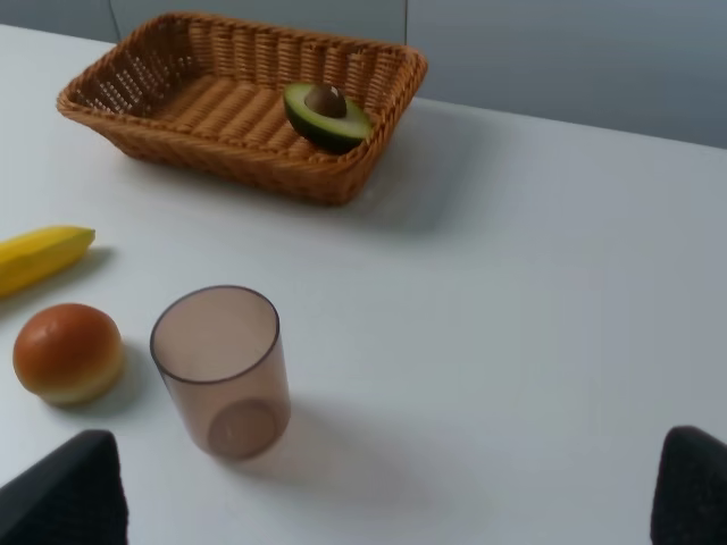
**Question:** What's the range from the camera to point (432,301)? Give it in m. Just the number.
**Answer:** 0.506

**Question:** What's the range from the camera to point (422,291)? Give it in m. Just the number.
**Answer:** 0.513

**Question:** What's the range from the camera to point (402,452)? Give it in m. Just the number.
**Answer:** 0.422

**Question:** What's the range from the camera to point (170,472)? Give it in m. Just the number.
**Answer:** 0.416

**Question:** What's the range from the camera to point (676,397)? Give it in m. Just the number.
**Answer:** 0.446

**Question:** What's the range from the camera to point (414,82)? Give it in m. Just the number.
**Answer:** 0.589

